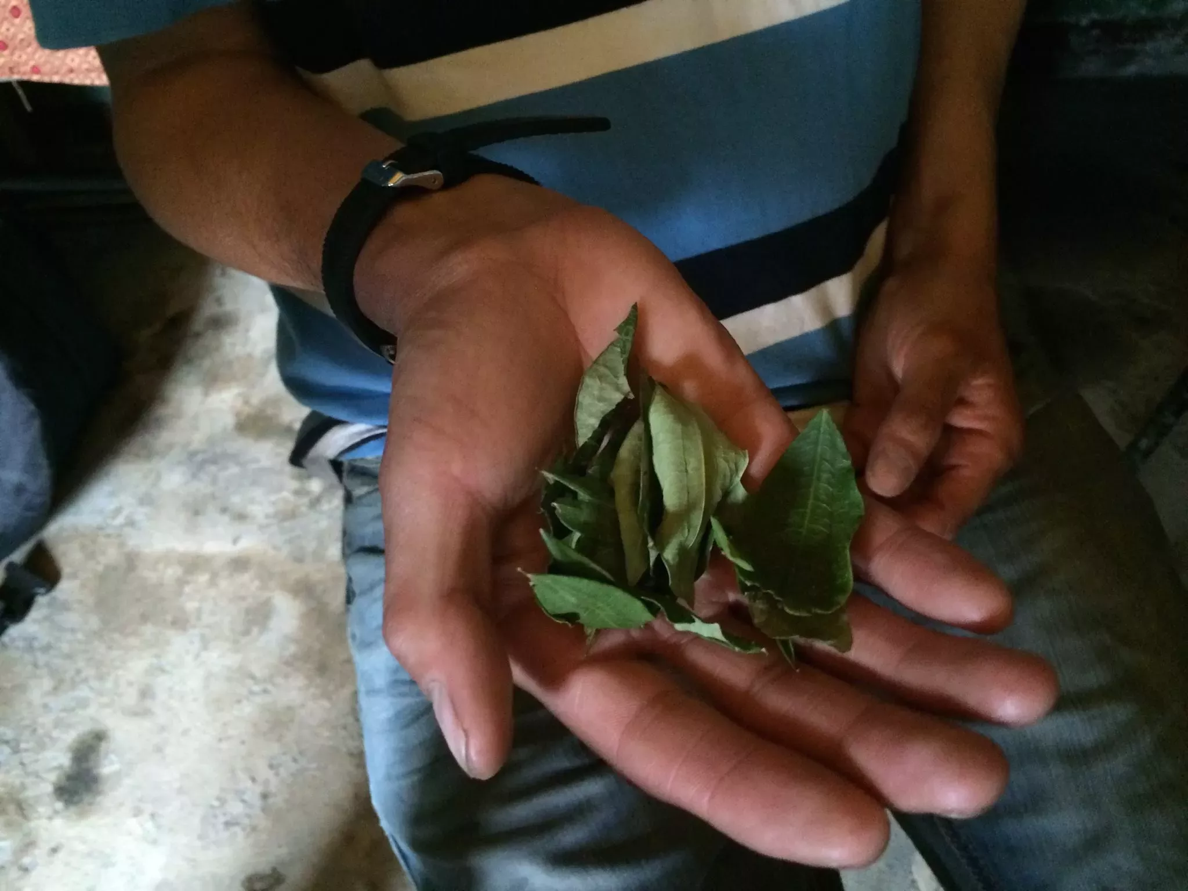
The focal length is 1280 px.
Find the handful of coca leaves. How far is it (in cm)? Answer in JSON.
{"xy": [688, 513], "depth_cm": 32.5}
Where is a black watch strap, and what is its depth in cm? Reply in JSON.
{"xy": [415, 182], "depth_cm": 32.9}
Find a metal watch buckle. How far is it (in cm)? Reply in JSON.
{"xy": [401, 177], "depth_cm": 32.6}
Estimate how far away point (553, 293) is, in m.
0.336
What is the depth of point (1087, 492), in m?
0.419
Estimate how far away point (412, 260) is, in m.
0.326
